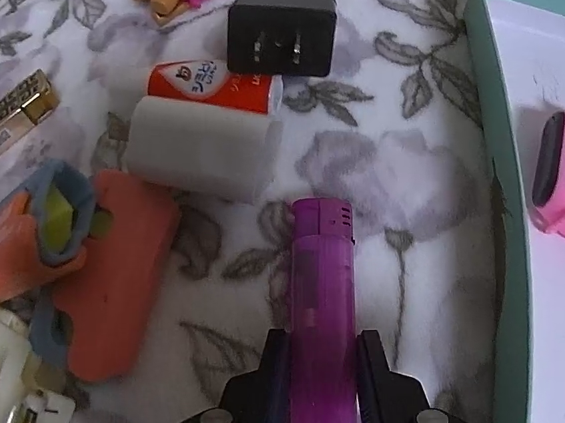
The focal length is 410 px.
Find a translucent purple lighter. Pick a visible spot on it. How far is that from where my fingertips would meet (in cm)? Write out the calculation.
Where the fingertips would meet: pixel (321, 347), depth ≈ 12.9 cm
Translucent purple lighter: pixel (323, 280), depth ≈ 12.2 cm
Ahead = object depth - fingertip depth = 12.2 - 12.9 = -0.7 cm
Right of the fingertips ≈ 0.1 cm
Down from the fingertips ≈ -2.3 cm
Distance = sqrt(ahead^2 + right^2 + down^2) = sqrt((-0.7)^2 + 0.1^2 + (-2.3)^2) = 2.4 cm
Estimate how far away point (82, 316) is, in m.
0.11
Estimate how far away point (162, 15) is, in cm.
17.5
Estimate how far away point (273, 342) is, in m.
0.11
